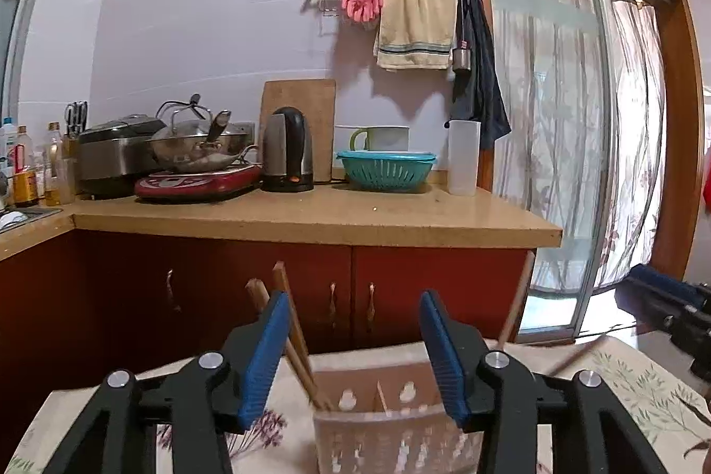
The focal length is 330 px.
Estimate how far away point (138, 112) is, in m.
1.08
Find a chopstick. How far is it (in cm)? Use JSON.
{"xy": [324, 402], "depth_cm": 22.0}
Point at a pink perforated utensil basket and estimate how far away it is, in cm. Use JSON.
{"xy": [392, 437], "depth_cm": 21.3}
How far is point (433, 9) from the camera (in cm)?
89.6
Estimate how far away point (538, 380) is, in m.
0.07
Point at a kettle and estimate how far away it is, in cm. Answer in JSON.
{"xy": [286, 139], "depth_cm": 81.9}
